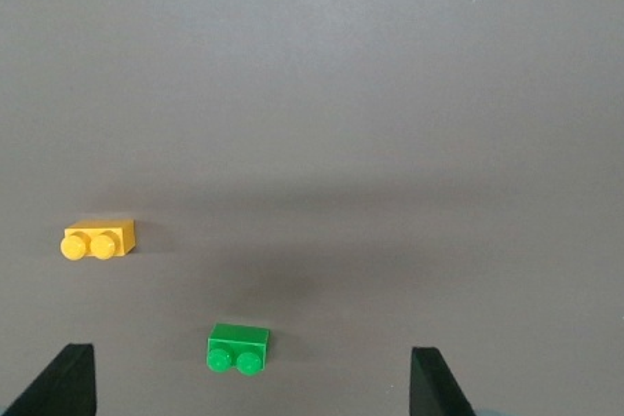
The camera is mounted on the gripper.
To narrow the gap between the yellow block at x=99, y=237 and the green brick at x=237, y=347 by nudging only the green brick at x=237, y=347, which side of the green brick at x=237, y=347 do you touch, left or right, in the camera's view?
right
Suppose the picture is rotated 270 degrees counterclockwise. Is the yellow block at x=99, y=237 then in the top or bottom half?
top
If someone slid the green brick at x=237, y=347 farther out on the gripper's same side, would it move right or left as seen by the camera?
left
When handing tools across in bottom-to-top image order, which of the green brick at x=237, y=347 or the yellow block at x=99, y=237 passes over first?
the green brick
